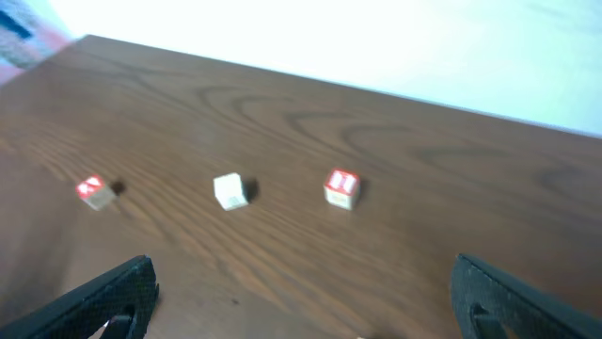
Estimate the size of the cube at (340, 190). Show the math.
True span ≈ 4.2 cm
Edge pixels: (336, 205), (347, 171)
Span in pixels = √((347 - 336)² + (205 - 171)²) = 36 px
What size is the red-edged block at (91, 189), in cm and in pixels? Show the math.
True span ≈ 4.2 cm
Edge pixels: (84, 181), (105, 204)
Span in pixels = √((105 - 84)² + (204 - 181)²) = 31 px
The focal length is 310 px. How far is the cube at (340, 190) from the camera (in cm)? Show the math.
Depth = focal length × true span / span in pixels = 310 × 4.2 / 36 = 36.2 cm
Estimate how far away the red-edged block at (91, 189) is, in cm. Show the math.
Depth = focal length × true span / span in pixels = 310 × 4.2 / 31 = 42.0 cm
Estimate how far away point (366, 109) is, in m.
0.458
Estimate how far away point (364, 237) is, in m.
0.333
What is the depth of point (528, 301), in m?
0.065
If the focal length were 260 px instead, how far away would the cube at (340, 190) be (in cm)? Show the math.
Depth = focal length × true span / span in pixels = 260 × 4.2 / 36 = 30.3 cm
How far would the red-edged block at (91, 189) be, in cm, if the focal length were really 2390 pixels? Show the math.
Depth = focal length × true span / span in pixels = 2390 × 4.2 / 31 = 323.8 cm
